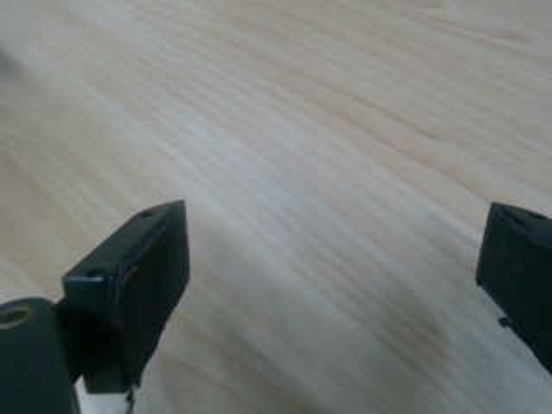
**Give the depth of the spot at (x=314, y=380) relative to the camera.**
About 10.4 cm.

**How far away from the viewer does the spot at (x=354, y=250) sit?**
It's roughly 12.5 cm from the lens.

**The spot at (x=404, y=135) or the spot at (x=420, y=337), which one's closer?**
I'd say the spot at (x=420, y=337).

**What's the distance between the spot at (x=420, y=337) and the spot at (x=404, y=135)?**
Just about 8.2 cm.

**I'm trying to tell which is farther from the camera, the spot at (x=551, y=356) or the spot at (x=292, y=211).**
The spot at (x=292, y=211) is the farther one.

